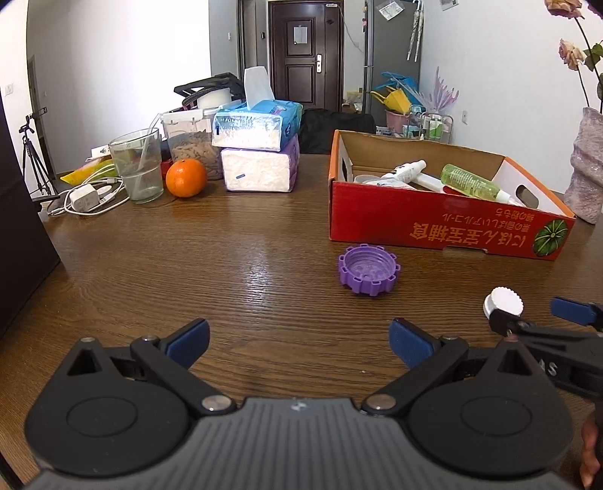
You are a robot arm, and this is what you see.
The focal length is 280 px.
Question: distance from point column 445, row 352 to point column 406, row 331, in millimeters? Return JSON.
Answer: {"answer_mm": 34}

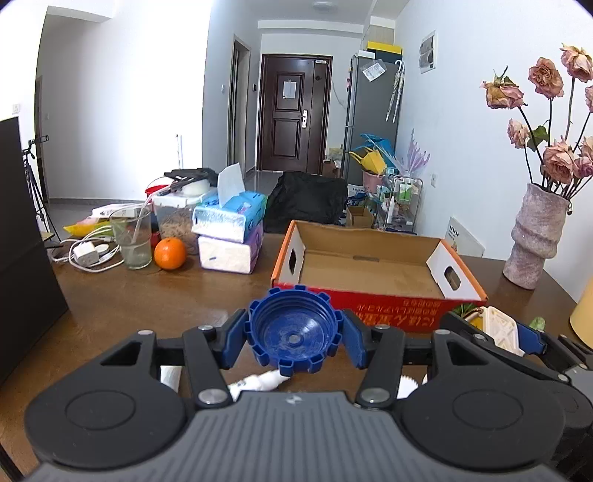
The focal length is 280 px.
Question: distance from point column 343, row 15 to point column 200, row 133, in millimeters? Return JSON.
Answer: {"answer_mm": 2718}

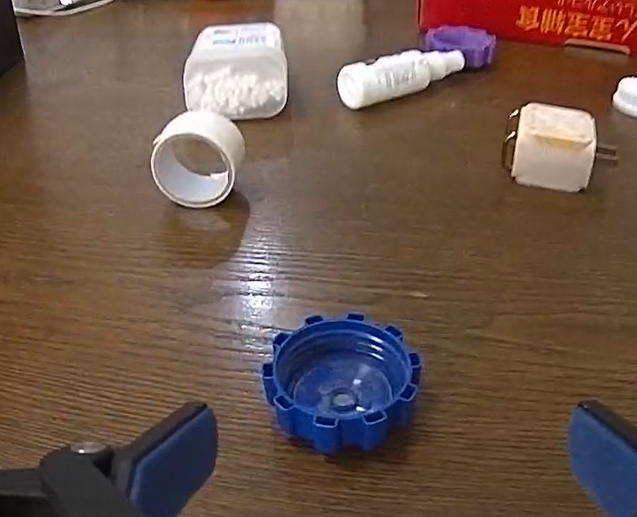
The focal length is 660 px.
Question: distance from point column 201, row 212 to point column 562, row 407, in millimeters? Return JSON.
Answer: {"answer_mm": 196}

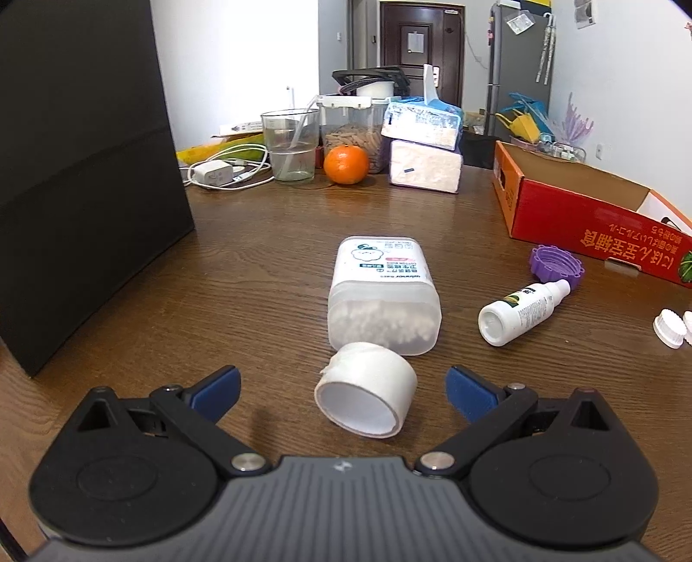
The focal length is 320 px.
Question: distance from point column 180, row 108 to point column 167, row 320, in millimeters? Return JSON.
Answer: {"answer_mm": 3405}

